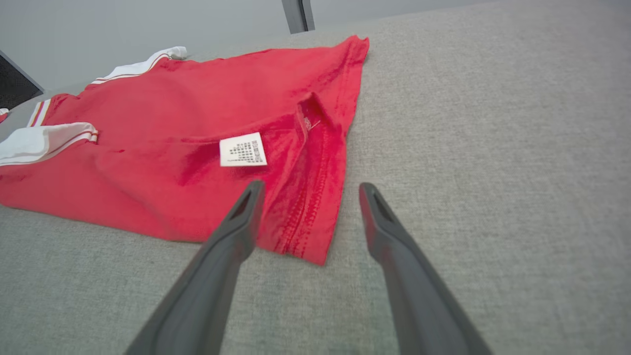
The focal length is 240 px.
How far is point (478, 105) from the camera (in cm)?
17.1
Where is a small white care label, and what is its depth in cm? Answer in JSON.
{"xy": [242, 153], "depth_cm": 15.5}
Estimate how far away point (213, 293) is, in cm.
6.2
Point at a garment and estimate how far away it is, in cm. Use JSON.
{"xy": [130, 175], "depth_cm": 18.1}
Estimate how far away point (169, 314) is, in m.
0.056
